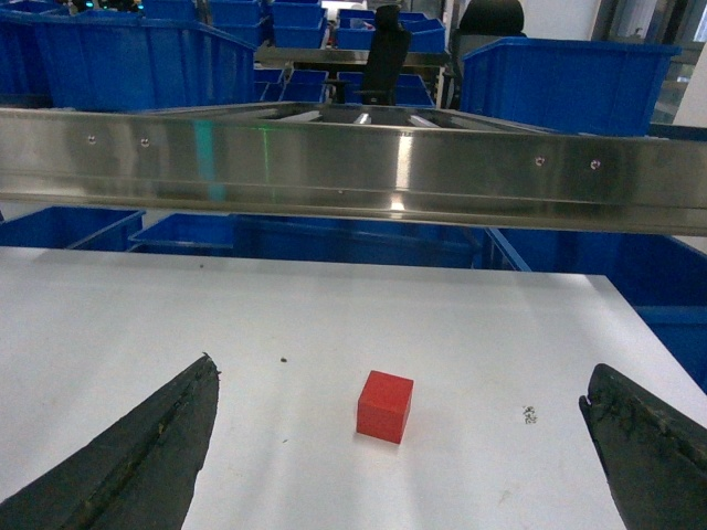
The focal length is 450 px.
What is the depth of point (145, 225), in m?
1.525
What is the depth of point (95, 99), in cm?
93.1
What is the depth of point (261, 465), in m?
0.313
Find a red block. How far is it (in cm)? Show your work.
Pixel: (383, 402)
Edge pixels: (375, 436), (391, 376)
Apparent span = sqrt((391 - 375)^2 + (436 - 376)^2) = 62 px
Physical span ≈ 4.7 cm
Depth = focal length * physical span / apparent span = 450 * 4.7 / 62 = 34.1 cm
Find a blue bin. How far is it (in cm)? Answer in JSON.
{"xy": [614, 94], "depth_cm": 90.0}
